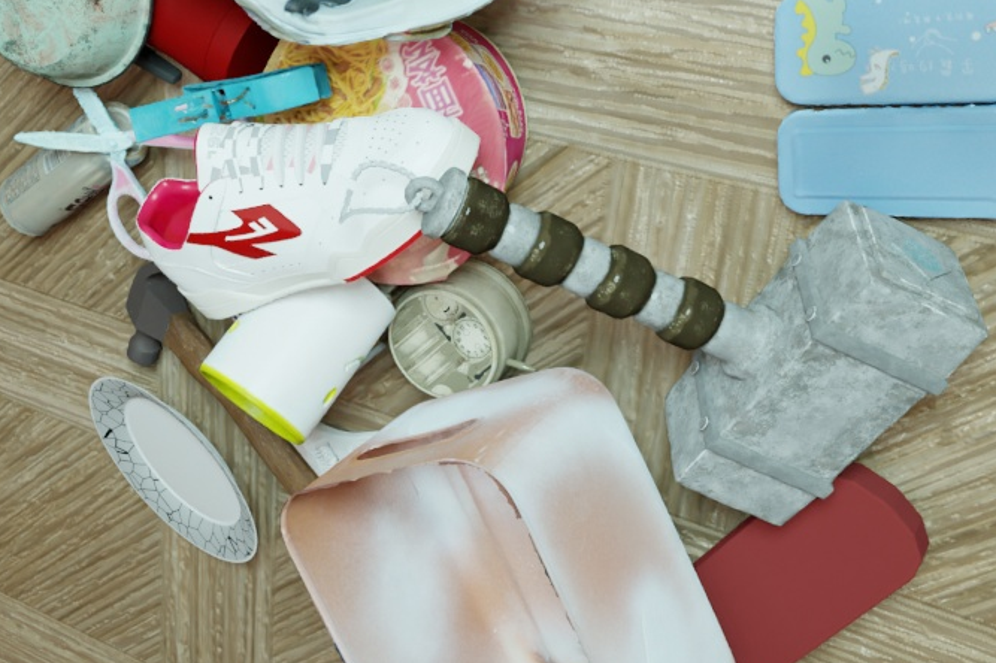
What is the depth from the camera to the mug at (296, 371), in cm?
88.0
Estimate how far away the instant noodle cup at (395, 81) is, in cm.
86.4
